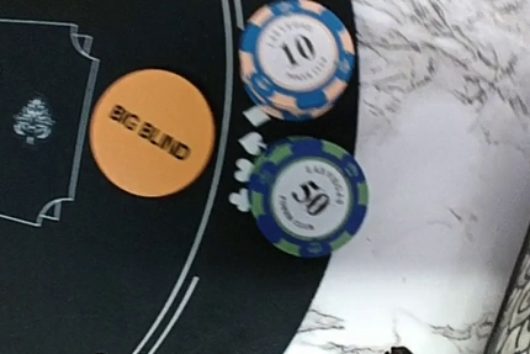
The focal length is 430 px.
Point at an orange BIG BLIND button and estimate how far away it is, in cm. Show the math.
Location: (153, 122)
Edges: (152, 69), (152, 196)
Span in pixels = 196 − 69 = 127 px
Actual span ≈ 4.9 cm
Depth = focal length × actual span ÷ span in pixels = 430 × 4.9 ÷ 127 = 16.6 cm
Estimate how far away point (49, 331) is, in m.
0.16
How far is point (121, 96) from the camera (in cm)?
16.1
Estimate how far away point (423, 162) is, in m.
0.16
